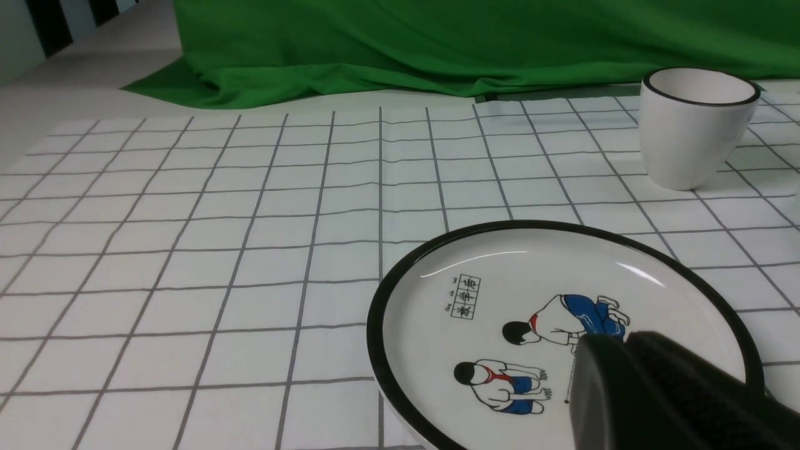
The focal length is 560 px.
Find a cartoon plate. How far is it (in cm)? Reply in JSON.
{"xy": [425, 350], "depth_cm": 29.9}
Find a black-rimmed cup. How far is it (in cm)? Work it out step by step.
Pixel: (687, 137)
Endpoints: (696, 187), (701, 69)
Apparent size = √((701 − 696)² + (187 − 69)²) = 118 px
Real size ≈ 9.1 cm
Depth = focal length × real size / apparent size = 560 × 9.1 / 118 = 43.2 cm
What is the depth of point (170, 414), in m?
0.277
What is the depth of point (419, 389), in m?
0.278
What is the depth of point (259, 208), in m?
0.434
